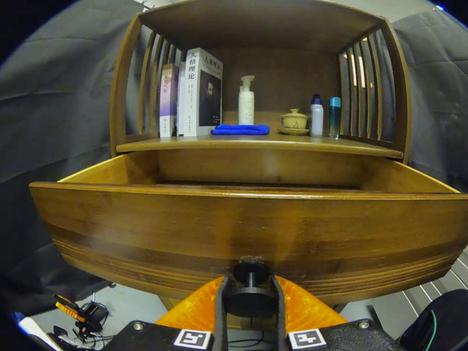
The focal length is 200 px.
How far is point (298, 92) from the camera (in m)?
0.56
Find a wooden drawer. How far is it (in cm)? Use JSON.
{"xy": [356, 225], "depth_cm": 13.4}
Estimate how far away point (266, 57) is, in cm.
51.5
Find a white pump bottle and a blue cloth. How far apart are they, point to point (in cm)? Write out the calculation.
White pump bottle: pixel (246, 105), depth ≈ 49.6 cm
Blue cloth: pixel (227, 129), depth ≈ 48.5 cm
Difference in the image plane ≈ 9.7 cm
Depth difference = 49.6 - 48.5 = 1.1 cm
Distance = sqrt(difference in the image plane^2 + depth difference^2) = sqrt(9.7^2 + 1.1^2) = 9.8 cm
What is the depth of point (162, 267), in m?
0.16
